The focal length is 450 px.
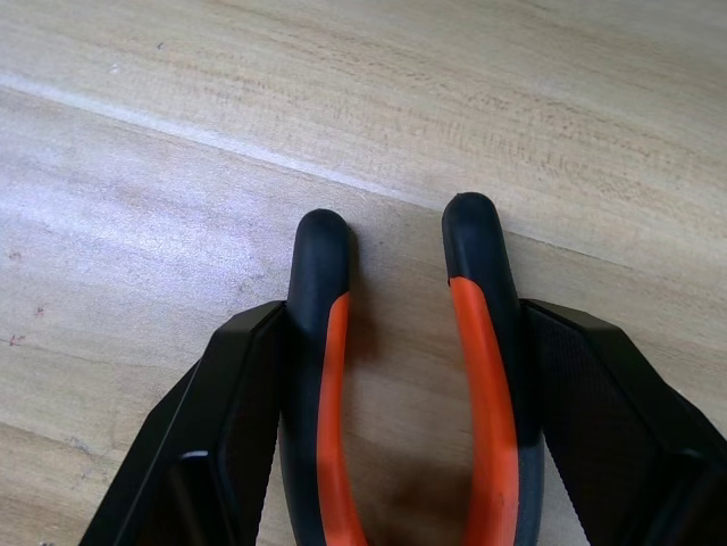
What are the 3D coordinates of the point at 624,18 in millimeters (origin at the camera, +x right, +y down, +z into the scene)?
(74, -70, 122)

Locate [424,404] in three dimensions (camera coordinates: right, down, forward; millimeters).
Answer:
(15, 31, 103)

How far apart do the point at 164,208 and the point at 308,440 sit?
0.225ft

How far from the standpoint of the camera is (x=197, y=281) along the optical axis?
0.110 meters

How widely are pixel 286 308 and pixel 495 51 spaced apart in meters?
0.090

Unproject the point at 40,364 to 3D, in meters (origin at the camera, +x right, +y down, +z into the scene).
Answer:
(-0.077, 0.022, 0.107)

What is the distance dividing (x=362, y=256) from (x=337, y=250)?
18mm

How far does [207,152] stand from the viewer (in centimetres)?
11.5

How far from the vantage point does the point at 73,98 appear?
11.7 centimetres

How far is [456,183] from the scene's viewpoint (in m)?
0.115

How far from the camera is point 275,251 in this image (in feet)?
0.367

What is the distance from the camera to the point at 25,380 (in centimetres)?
10.6

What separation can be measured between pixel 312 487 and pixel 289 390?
0.018 meters

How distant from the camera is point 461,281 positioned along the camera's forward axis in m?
0.095

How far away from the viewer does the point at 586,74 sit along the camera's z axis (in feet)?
0.395

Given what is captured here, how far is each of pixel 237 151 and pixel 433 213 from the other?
0.174ft

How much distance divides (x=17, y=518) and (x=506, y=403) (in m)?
0.112

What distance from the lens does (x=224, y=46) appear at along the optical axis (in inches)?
4.71
